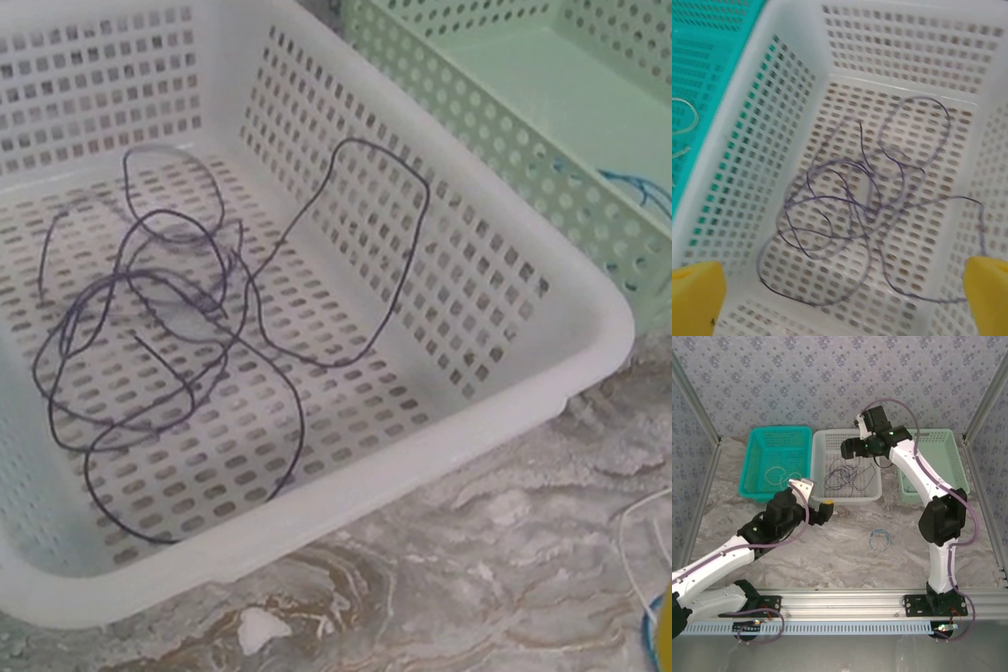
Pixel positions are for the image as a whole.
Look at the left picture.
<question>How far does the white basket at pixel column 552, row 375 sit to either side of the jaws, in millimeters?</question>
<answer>right by 97 millimeters</answer>
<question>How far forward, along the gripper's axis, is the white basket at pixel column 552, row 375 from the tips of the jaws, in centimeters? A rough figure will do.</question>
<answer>17 centimeters</answer>
